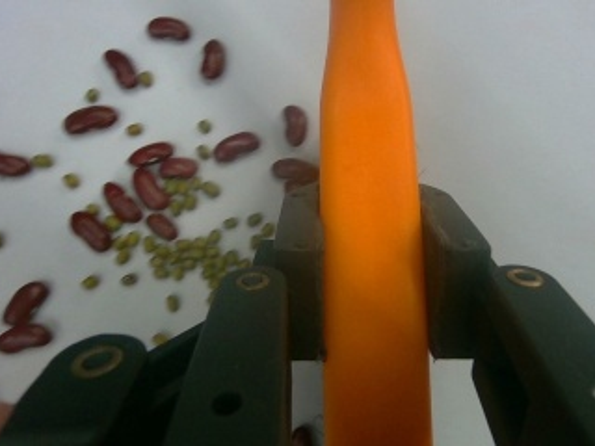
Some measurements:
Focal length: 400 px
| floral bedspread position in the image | floral bedspread not found |
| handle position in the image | (363, 140) |
